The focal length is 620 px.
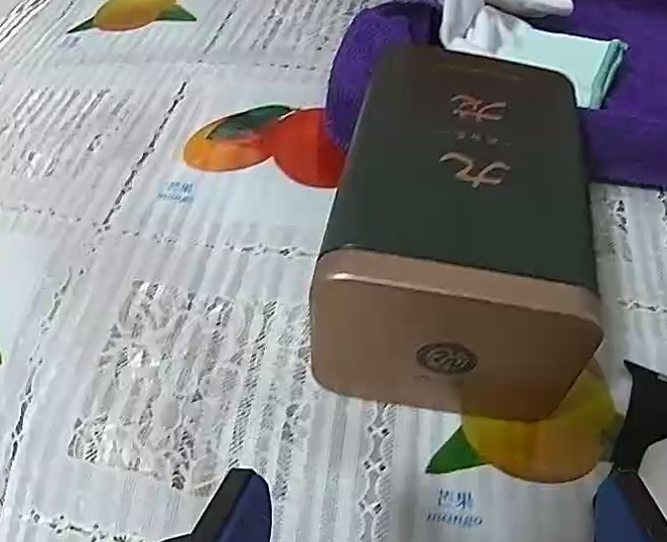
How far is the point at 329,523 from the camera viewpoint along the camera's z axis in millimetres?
173

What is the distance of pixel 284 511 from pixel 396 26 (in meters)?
0.216

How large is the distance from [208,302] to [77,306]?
5.2 cm

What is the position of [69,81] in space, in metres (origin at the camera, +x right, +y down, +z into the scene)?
(-0.152, -0.108, 0.318)

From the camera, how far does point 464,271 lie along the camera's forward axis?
157mm

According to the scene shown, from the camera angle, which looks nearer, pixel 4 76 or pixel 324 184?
pixel 324 184

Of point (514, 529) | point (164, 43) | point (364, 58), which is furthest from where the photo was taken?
point (164, 43)

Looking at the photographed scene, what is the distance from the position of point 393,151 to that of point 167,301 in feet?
0.327

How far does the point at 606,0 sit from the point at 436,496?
369 millimetres

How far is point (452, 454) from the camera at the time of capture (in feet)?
0.616

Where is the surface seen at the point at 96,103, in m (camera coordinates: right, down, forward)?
(-0.127, -0.089, 0.303)

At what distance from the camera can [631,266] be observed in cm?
24.0

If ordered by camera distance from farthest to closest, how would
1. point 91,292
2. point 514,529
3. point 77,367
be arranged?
point 91,292
point 77,367
point 514,529

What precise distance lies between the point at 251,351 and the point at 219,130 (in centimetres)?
12.3

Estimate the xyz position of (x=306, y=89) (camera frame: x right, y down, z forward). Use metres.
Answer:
(-0.015, -0.092, 0.306)

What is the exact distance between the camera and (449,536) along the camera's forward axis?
170mm

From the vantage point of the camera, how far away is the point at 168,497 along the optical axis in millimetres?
176

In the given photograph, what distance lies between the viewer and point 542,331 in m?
0.157

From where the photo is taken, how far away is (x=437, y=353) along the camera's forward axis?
6.78 inches

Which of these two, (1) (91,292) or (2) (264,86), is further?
(2) (264,86)

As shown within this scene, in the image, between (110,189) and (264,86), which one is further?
(264,86)

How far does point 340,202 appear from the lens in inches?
6.90
